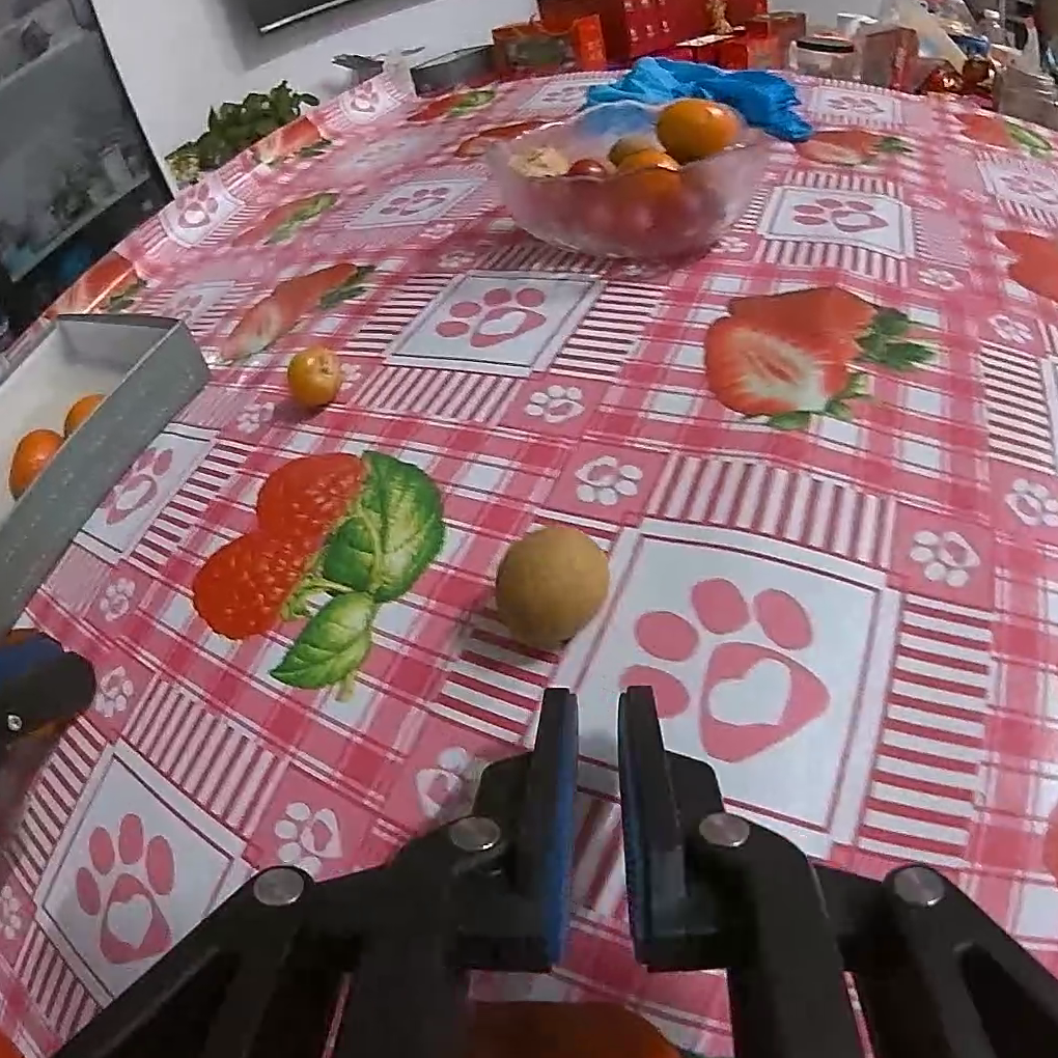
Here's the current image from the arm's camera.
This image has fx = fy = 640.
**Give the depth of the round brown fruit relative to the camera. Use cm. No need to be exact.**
From the lens, the round brown fruit is about 14 cm away.

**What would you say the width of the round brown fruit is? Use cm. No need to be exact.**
The physical width of the round brown fruit comes out to 3 cm.

